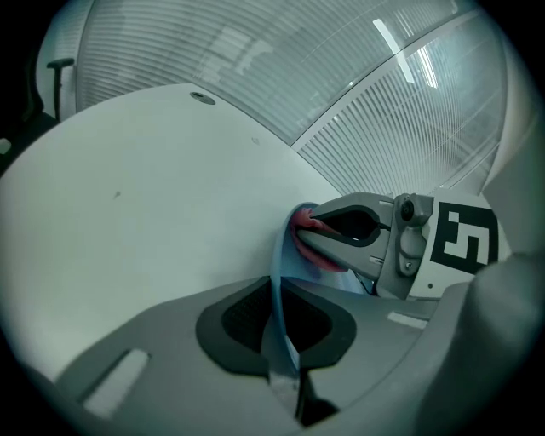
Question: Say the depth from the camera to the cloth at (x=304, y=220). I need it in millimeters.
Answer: 141 mm

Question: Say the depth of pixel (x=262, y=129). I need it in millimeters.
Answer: 326 mm

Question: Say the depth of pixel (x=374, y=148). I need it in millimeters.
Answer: 418 mm

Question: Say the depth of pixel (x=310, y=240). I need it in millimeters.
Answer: 133 mm

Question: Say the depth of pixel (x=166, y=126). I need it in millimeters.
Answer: 118 mm

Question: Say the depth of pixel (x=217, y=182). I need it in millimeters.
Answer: 136 mm

